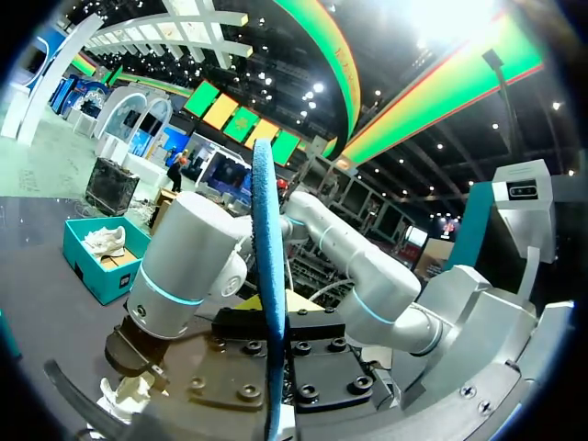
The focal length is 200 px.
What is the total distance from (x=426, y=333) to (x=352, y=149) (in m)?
6.516

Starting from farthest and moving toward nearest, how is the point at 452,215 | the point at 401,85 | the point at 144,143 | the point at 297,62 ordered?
the point at 452,215 > the point at 144,143 > the point at 297,62 > the point at 401,85

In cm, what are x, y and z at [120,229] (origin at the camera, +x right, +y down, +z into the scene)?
(-71.3, 4.0, 60.6)

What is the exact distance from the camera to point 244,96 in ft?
21.086

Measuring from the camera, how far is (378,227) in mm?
2344

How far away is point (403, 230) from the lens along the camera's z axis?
2343 mm

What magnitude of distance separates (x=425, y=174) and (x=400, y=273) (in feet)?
23.889

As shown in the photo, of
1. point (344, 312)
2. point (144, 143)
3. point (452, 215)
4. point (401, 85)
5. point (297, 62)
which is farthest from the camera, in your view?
point (452, 215)

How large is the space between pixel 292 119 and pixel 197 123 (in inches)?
146.85

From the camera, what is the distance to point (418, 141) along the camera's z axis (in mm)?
4554

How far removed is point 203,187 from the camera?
6231 mm

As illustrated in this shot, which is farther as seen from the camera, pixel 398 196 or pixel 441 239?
pixel 398 196

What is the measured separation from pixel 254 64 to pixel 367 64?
3.562 meters

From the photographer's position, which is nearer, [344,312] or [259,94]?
[344,312]

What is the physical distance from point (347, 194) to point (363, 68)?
3701mm

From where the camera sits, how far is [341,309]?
34.7 centimetres

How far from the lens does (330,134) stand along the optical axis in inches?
257.95

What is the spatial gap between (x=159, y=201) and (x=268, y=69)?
501.6 centimetres

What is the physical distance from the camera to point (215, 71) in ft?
17.332

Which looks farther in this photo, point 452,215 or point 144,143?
point 452,215

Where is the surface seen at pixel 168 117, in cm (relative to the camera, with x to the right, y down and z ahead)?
(-373.4, -322.8, 465.5)

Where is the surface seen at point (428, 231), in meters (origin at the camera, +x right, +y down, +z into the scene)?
(5.693, 0.490, 6.347)

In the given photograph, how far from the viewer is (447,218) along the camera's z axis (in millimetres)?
5774
